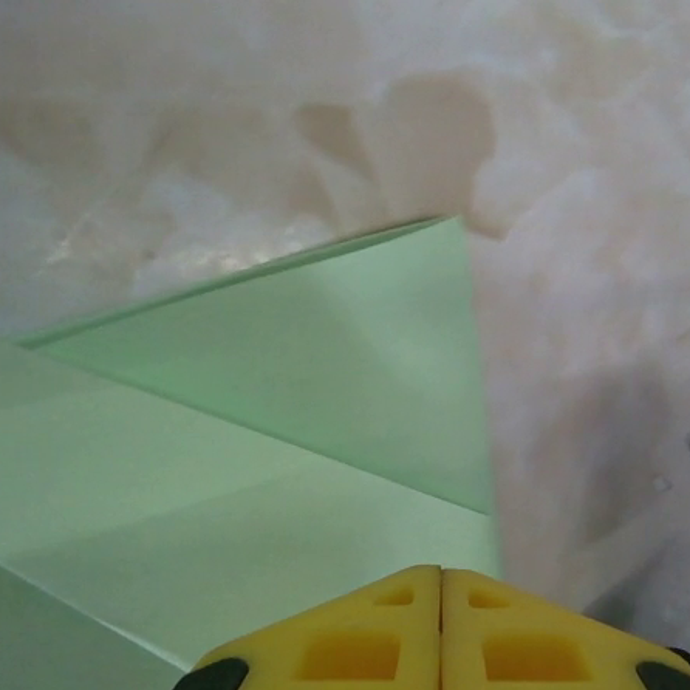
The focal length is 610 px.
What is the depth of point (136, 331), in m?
0.076
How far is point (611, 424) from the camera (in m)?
0.157
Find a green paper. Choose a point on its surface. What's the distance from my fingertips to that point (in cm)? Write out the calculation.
Where the fingertips would meet: at (442, 598), depth ≈ 9.4 cm
Green paper: at (184, 526), depth ≈ 8.5 cm
Forward = object depth - fingertip depth = 8.5 - 9.4 = -0.9 cm
Right of the fingertips ≈ -3.6 cm
Down from the fingertips ≈ -1.3 cm
Total distance = sqrt(forward^2 + right^2 + down^2) = sqrt((-0.9)^2 + (-3.6)^2 + (-1.3)^2) = 3.9 cm
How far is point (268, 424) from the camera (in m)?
0.091
